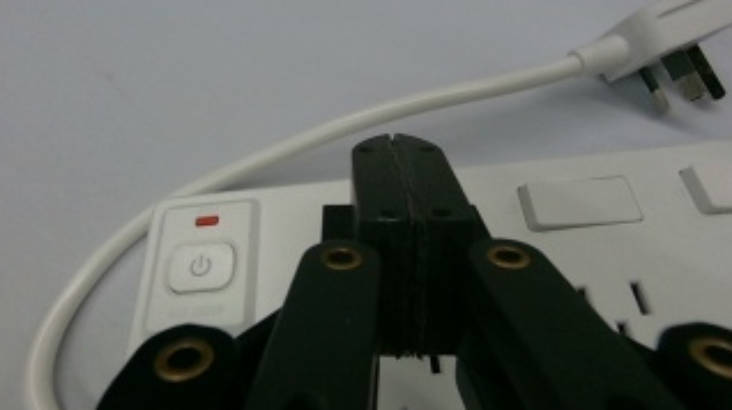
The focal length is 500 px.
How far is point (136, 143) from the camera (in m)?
0.20
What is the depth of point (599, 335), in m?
0.06
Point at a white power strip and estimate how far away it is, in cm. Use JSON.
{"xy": [687, 231], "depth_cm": 12.6}
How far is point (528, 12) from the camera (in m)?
0.22
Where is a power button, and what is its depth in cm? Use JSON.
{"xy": [201, 263], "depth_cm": 13.4}
